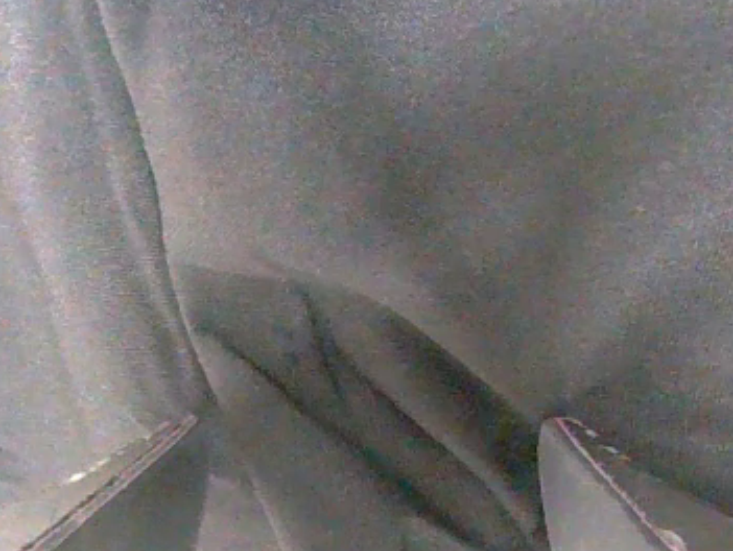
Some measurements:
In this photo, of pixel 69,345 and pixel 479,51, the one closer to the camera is pixel 479,51.
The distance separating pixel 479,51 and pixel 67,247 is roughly 4 inches.
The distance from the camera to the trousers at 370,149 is 5 inches.
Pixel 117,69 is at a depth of 6 inches.
